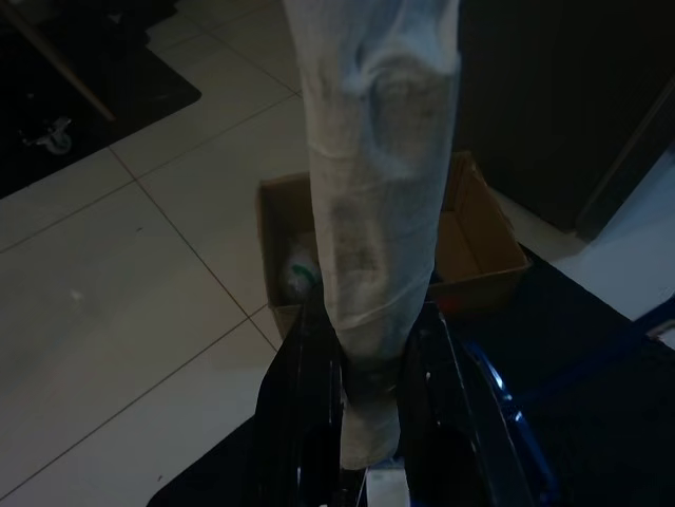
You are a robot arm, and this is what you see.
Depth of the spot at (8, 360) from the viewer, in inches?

Depth: 31.9 in.

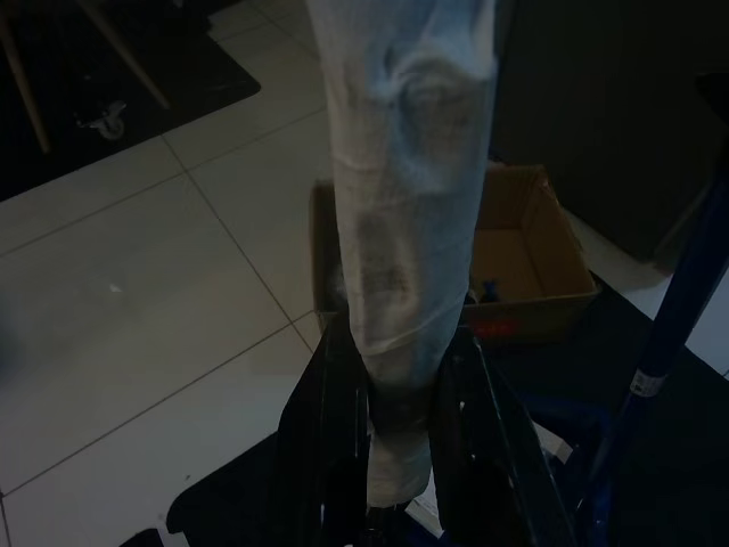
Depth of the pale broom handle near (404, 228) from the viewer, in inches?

Depth: 2.3 in.

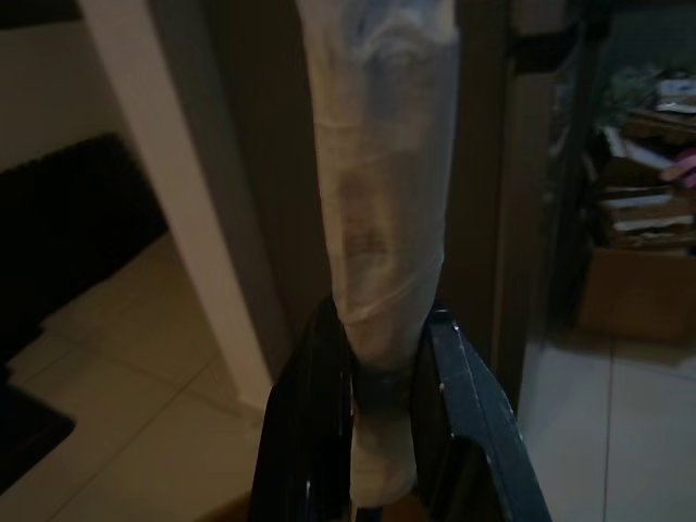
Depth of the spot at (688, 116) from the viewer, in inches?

Depth: 45.0 in.

